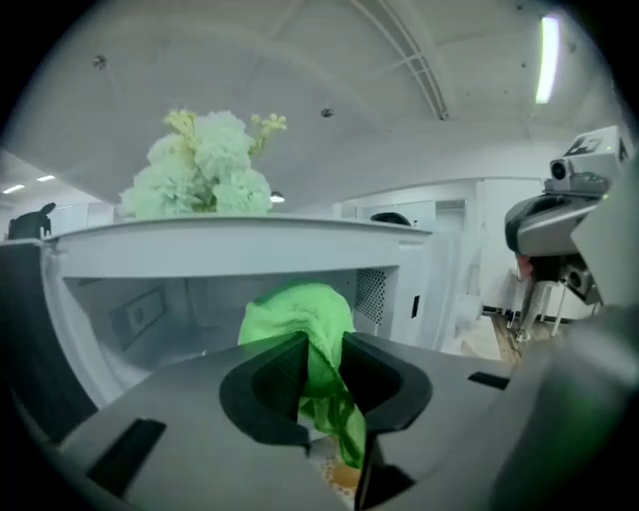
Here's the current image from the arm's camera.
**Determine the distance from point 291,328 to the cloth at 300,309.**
14 millimetres

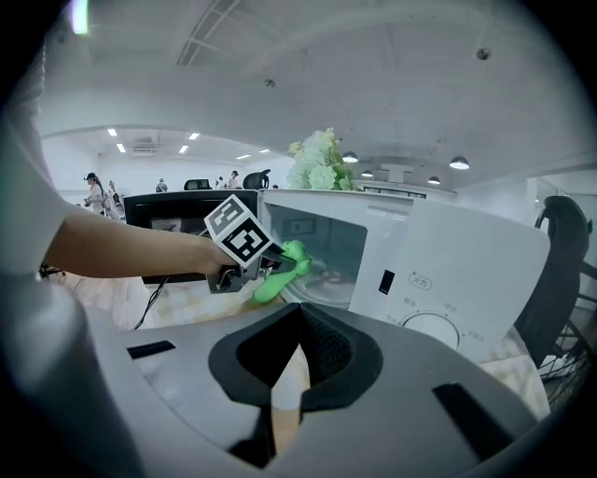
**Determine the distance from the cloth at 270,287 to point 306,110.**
4281 millimetres

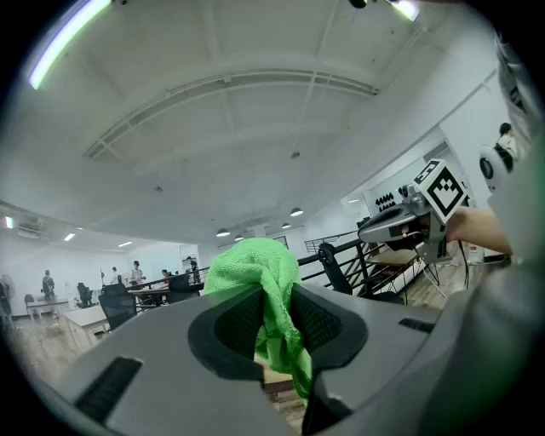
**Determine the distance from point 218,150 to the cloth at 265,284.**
3300 millimetres

